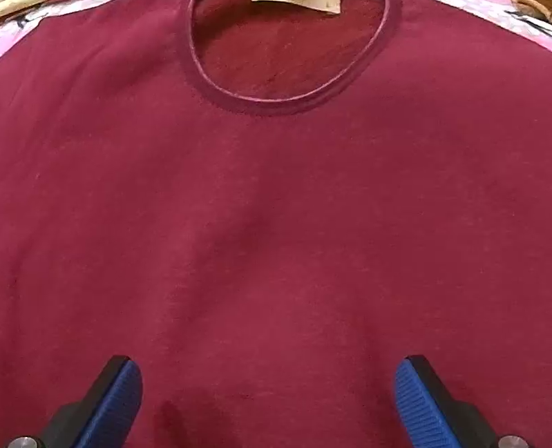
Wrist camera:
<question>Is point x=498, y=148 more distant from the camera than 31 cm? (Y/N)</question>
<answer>N</answer>
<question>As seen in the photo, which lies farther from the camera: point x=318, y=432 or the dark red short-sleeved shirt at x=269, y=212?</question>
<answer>The dark red short-sleeved shirt at x=269, y=212</answer>
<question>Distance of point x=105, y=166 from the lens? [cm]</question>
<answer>18.1 cm</answer>
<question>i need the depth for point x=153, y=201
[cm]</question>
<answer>16.9 cm</answer>
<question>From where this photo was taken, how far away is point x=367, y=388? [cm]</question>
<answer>12.6 cm</answer>
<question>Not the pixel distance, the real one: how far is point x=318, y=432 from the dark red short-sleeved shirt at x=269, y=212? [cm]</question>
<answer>8.1 cm</answer>
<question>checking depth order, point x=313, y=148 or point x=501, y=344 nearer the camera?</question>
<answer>Point x=501, y=344</answer>
